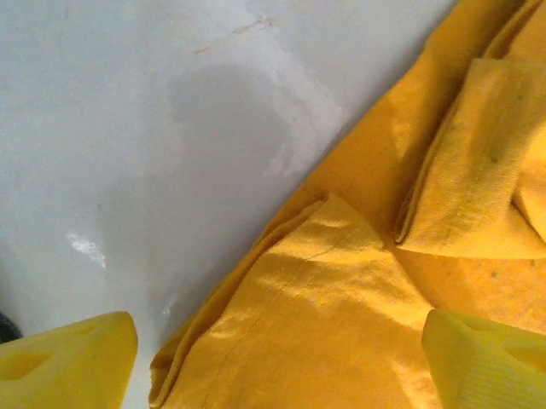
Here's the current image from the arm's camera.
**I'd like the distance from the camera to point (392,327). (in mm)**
127 mm

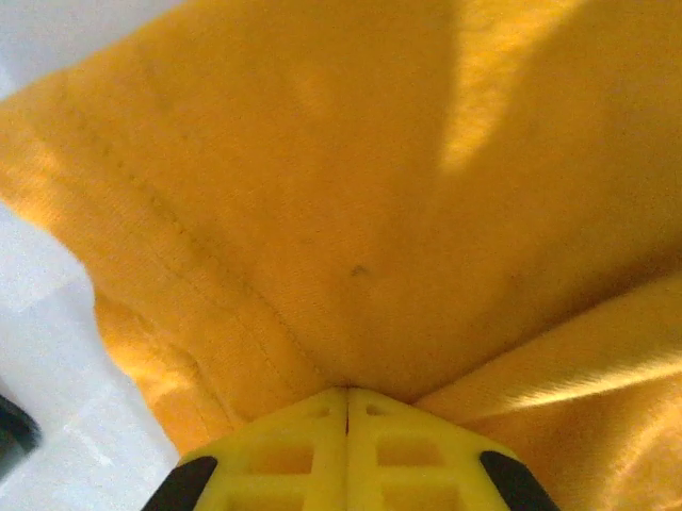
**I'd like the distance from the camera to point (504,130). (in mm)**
67 mm

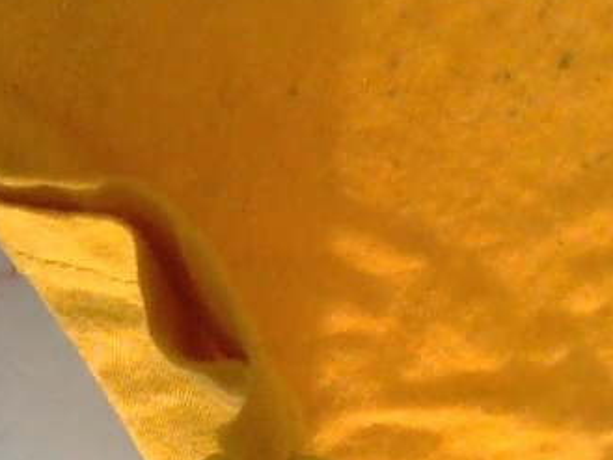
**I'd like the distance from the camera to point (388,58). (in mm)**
141 mm

